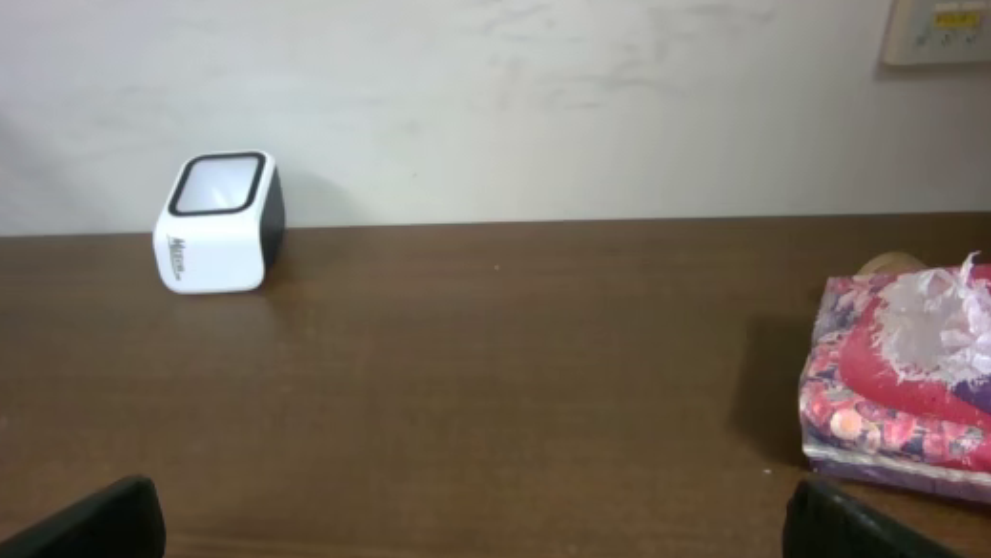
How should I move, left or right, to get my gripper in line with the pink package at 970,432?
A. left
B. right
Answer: B
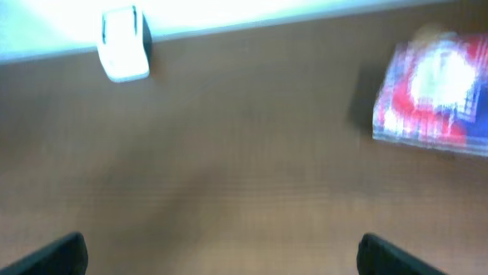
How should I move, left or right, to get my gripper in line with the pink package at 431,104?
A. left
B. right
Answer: B
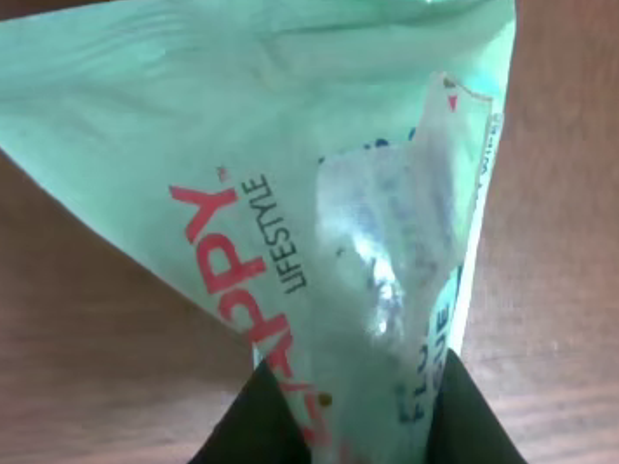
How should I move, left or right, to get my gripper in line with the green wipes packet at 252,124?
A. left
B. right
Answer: A
